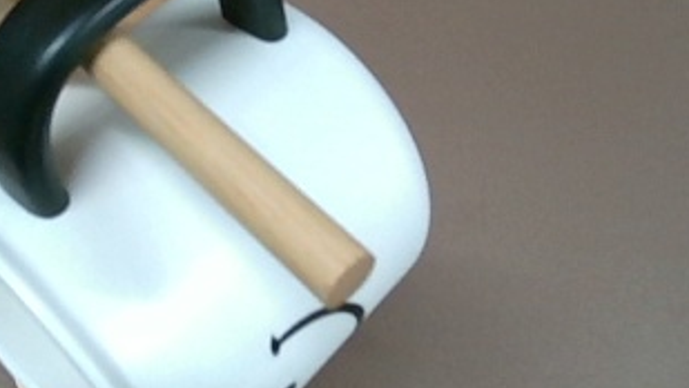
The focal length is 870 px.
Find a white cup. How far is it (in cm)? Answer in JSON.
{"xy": [137, 308], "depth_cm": 14.8}
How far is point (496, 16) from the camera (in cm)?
49.4
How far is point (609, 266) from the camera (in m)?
0.459
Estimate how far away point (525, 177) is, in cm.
47.0
